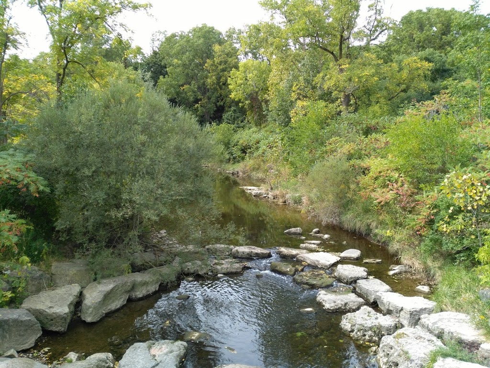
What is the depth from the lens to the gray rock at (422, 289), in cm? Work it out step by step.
Opposite edges: (415, 288), (430, 292)
Actual span across the view ≈ 40.7 cm
Span in the image = √((430 - 415)² + (292 - 288)²) = 16 px
Focal length ≈ 340 px
Distance from the camera = focal length · actual span / span in the image = 340 · 40.7 / 16 = 864.9 cm
